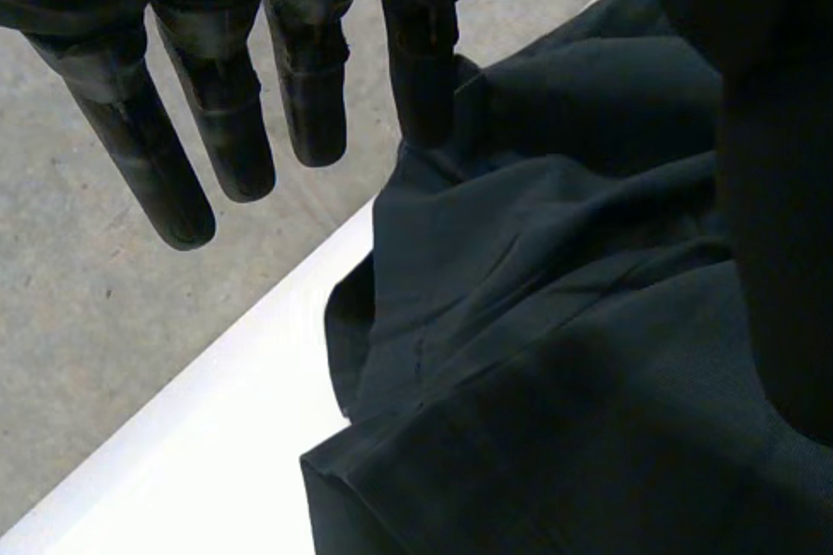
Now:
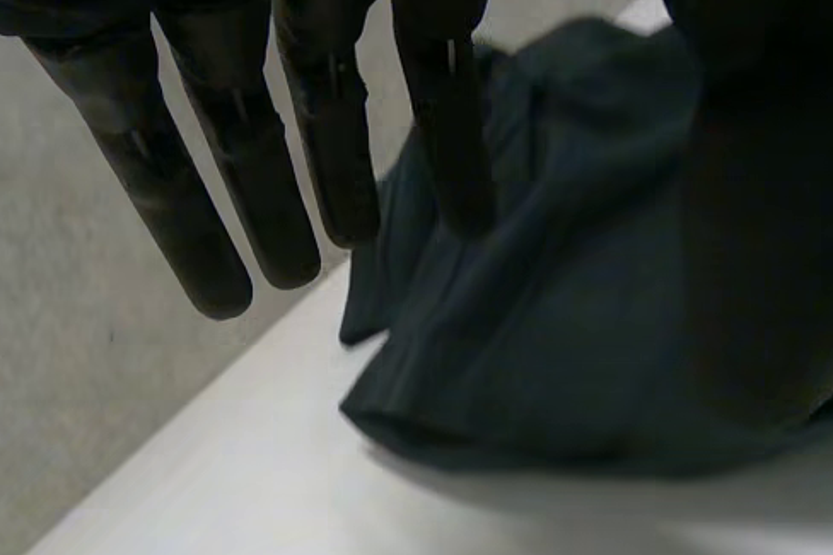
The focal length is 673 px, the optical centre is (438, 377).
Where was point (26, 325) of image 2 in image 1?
[21, 279]
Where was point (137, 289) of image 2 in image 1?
[135, 243]
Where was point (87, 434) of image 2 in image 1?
[86, 393]
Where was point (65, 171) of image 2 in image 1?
[59, 118]
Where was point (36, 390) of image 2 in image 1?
[33, 347]
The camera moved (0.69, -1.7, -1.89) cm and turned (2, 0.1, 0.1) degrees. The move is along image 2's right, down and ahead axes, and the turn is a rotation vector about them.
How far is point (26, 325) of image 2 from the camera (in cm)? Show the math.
In image 1: (21, 279)
Lens distortion: small
With the camera's turn undone = (21, 279) rotated by (-2, -0.1, -0.1) degrees = (21, 304)
Parallax in y = 304 - 325 = -21 px
Pixels from centre = 304 - 377 = -73 px
Depth = (focal length * move down - pixels from centre * move ahead) / parallax = (673 * (-1.7) - (-73) * (-1.89)) / (-21) = (-1144.1 - 137.97) / (-21) = -1282.07 / (-21) = 61.1 cm
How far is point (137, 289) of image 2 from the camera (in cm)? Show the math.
In image 1: (135, 243)
Lens distortion: small
With the camera's turn undone = (135, 243) rotated by (-2, -0.1, -0.1) degrees = (135, 268)
Parallax in y = 268 - 289 = -21 px
Pixels from centre = 268 - 377 = -109 px
Depth = (focal length * move down - pixels from centre * move ahead) / parallax = (673 * (-1.7) - (-109) * (-1.89)) / (-21) = (-1144.1 - 206.01) / (-21) = -1350.11 / (-21) = 64.3 cm
